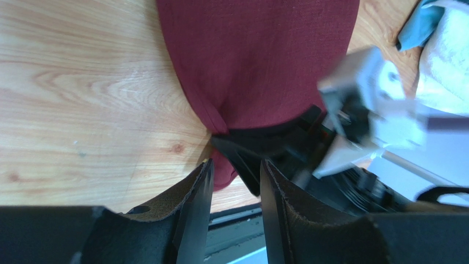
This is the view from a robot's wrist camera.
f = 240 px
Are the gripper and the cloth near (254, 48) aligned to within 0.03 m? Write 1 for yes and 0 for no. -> 1
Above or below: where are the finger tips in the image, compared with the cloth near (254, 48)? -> below
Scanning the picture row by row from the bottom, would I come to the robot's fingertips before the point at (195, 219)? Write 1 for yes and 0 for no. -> 0
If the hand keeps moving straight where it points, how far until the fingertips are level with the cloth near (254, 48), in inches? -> 5.8 in
